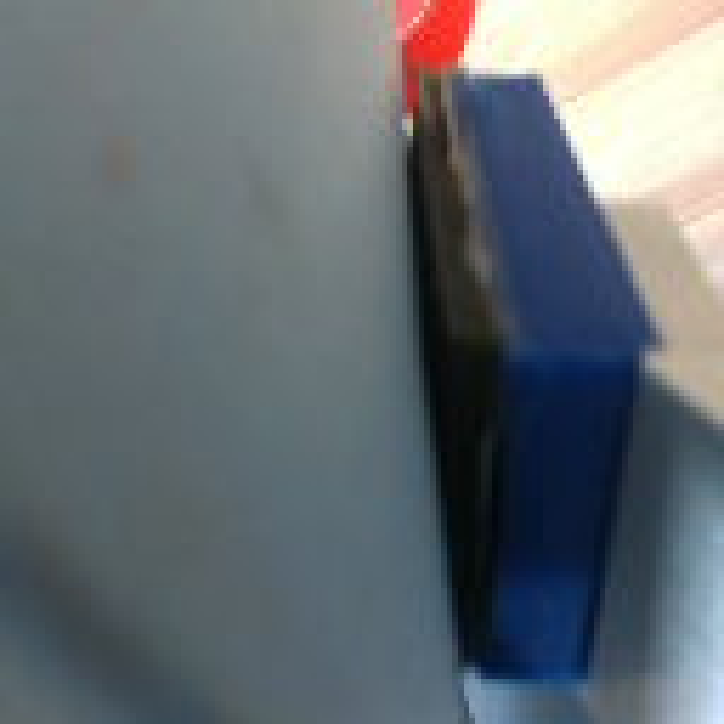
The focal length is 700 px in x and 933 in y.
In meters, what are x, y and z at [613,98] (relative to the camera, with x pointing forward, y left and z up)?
(0.457, -0.163, 0.127)

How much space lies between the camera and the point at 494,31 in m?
0.437

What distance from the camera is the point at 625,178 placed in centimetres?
48.0

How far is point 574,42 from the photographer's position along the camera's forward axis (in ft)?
1.449

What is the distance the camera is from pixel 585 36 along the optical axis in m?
0.440

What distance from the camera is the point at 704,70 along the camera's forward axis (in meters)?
0.450

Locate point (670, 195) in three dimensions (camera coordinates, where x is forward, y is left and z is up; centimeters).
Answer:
(48.6, -21.2, 8.5)

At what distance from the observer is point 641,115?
0.462 meters

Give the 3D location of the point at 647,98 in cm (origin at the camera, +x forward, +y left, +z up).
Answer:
(45.7, -18.5, 12.7)

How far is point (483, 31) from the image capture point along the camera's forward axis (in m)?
0.437

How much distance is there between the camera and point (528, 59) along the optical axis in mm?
447

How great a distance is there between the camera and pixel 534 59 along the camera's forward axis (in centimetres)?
44.6
